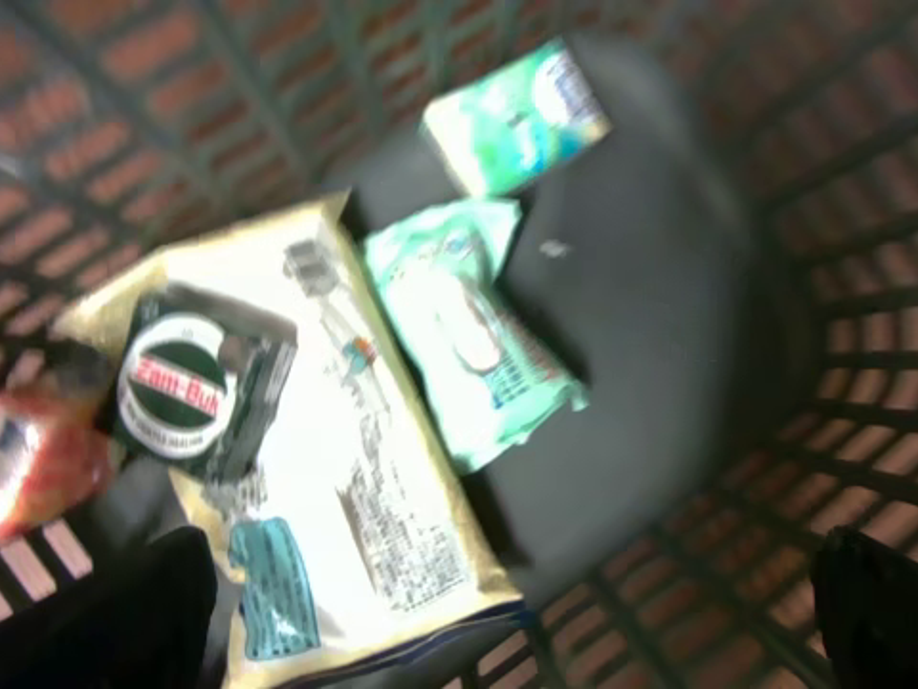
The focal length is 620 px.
Q1. 290 mm forward along the gripper axis — would that still leave it short of the green packet at (498,383)? Write 1 for yes and 0 for no.
A1. 0

Q2. Does the hand's line of travel pass the green packet at (498,383) at a distance of 40 mm or less? Write 1 for yes and 0 for no.
A2. 0

